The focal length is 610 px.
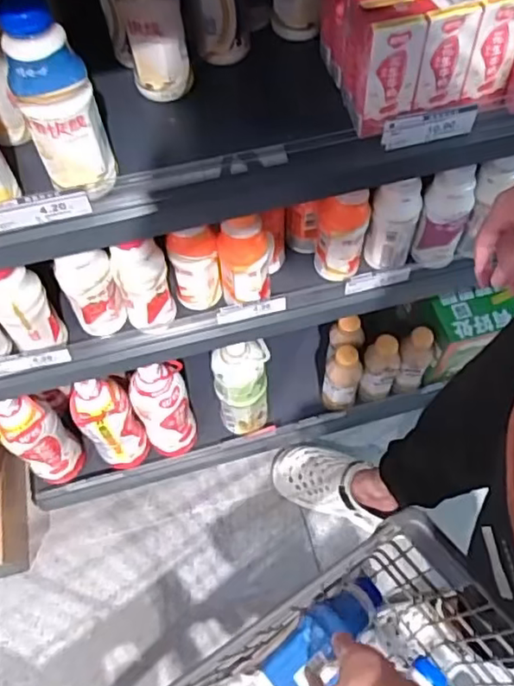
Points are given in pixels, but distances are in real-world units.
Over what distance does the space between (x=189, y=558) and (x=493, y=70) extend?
1007 mm

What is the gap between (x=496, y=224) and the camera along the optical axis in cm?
49.2

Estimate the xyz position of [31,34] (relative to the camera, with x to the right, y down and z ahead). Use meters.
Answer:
(-0.182, -0.249, 0.479)

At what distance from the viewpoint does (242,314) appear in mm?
868

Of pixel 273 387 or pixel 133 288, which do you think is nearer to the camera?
pixel 133 288

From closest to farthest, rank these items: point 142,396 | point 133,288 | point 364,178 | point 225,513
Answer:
point 364,178 → point 133,288 → point 142,396 → point 225,513

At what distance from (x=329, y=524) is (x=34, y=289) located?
2.537 ft

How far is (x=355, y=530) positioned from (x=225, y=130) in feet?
2.829

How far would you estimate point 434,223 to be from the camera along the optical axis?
0.822 metres

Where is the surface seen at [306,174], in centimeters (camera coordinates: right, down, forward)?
(5.3, -18.0, 63.8)

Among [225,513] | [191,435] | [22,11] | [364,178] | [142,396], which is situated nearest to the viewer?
[22,11]

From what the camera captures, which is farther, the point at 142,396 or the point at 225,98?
the point at 142,396

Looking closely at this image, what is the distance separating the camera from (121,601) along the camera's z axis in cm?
119.1

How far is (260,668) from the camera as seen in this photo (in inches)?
25.31

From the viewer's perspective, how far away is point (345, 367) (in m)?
1.069

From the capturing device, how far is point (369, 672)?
1.679ft

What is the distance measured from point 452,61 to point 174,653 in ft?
3.557

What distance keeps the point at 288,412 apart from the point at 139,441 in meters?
0.293

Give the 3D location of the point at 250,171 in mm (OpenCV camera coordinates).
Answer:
(-6, -179, 621)

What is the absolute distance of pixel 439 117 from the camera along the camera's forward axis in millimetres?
625

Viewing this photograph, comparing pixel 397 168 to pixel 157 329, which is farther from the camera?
pixel 157 329

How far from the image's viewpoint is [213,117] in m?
0.685

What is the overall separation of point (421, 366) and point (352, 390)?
0.454 ft
